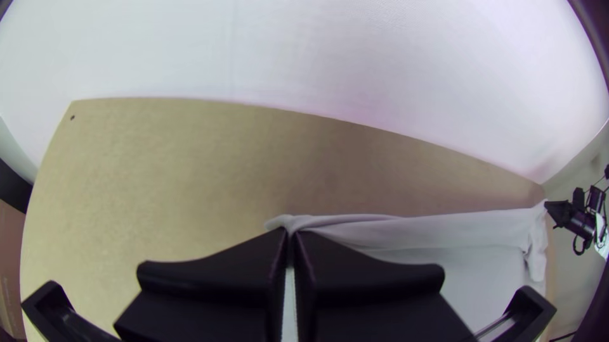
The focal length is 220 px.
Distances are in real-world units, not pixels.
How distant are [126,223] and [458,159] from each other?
0.371 meters

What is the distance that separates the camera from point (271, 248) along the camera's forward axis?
70mm

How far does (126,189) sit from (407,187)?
0.245 metres

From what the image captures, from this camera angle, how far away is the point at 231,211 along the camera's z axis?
14.7 cm

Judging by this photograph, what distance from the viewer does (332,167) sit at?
0.181m

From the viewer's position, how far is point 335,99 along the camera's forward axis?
0.652ft

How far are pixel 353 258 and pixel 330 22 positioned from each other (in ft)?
0.494

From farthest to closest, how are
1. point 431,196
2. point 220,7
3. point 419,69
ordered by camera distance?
point 431,196, point 419,69, point 220,7

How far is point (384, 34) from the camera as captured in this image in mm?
132

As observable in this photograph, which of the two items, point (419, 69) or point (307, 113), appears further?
point (307, 113)

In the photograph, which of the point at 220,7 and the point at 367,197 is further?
the point at 367,197

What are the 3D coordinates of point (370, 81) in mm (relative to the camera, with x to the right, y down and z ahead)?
(71, -83, 176)

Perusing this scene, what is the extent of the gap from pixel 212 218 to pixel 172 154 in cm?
6.2

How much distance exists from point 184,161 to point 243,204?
0.058 metres

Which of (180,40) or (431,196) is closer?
(180,40)

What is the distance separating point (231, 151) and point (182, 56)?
9.3cm

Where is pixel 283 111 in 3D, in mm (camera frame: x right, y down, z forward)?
(-6, -58, 198)

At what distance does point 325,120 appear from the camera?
20.4cm

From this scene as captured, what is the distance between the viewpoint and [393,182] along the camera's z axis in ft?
0.622

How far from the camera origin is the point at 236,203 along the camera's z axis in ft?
0.493

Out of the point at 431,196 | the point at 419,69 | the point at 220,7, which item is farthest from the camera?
the point at 431,196

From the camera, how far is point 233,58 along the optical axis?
0.155 meters

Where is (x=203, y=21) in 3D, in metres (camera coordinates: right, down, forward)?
(-0.063, -0.110, 0.122)
